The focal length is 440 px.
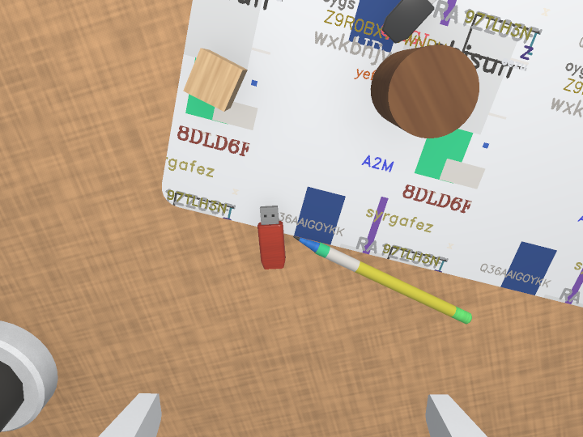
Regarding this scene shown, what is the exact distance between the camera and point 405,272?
1.046 feet

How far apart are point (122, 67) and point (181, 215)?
0.102m

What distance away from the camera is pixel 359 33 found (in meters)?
0.266

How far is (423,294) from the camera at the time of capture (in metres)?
0.314

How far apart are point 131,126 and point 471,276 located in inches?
10.11

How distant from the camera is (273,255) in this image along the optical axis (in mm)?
304

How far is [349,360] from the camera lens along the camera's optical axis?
344 millimetres

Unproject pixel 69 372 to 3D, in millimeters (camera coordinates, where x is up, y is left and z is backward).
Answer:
(-123, 178, -352)

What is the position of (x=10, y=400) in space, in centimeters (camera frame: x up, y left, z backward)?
(-13.0, 20.1, -31.6)

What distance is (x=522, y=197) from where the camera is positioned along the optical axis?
297 millimetres

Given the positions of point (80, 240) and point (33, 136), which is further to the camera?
point (80, 240)

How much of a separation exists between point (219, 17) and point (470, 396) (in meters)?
0.336

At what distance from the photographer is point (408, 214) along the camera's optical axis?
30.2cm

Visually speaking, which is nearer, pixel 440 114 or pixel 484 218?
pixel 440 114

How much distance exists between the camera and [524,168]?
0.954ft
